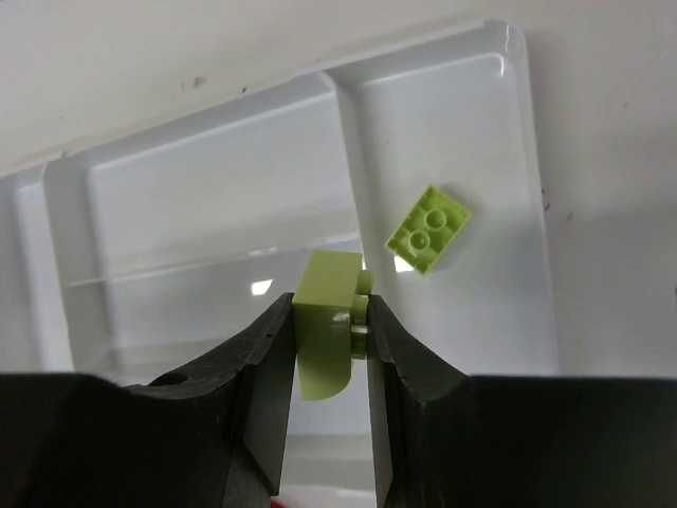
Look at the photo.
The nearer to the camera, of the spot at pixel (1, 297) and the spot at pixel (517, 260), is the spot at pixel (517, 260).
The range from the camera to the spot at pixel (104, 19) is fourteen inches.
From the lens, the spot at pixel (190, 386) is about three inches away.
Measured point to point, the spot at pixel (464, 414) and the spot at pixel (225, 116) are twelve inches apart.
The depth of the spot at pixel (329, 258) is six inches.
